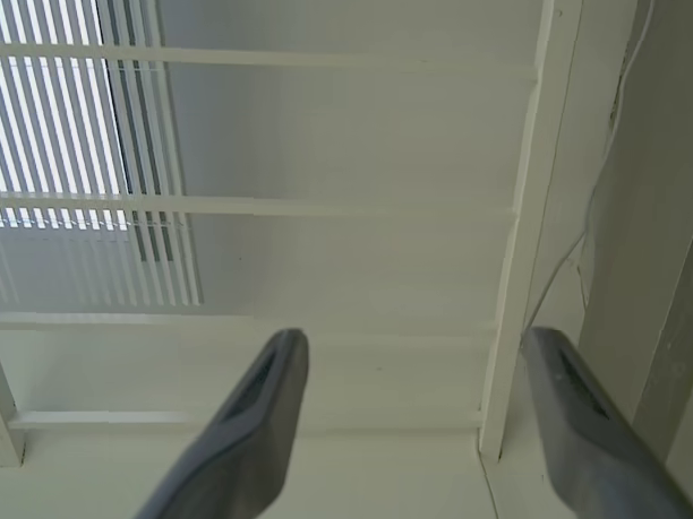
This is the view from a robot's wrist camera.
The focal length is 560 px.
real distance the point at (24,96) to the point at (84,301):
413mm.
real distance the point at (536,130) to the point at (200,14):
564mm.
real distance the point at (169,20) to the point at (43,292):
570mm.
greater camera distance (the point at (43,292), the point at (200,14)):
The point at (43,292).
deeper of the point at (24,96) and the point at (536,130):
The point at (24,96).
